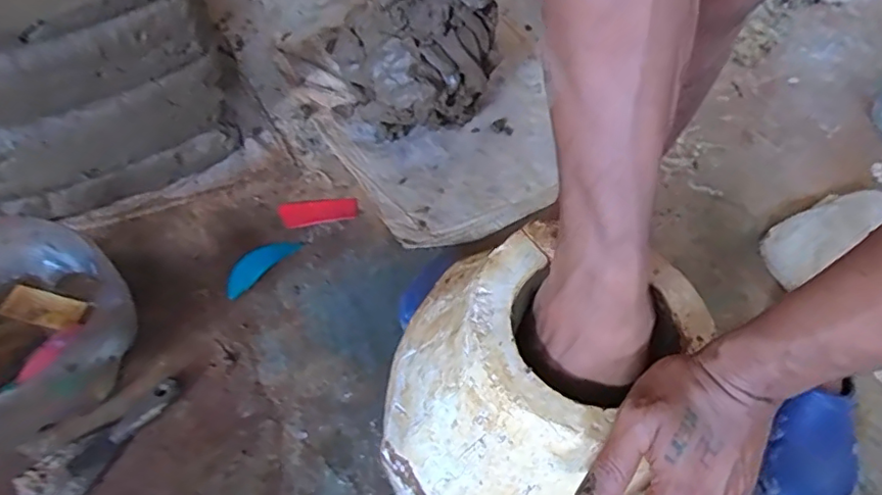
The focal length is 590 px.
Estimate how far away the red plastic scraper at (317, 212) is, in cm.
87.2
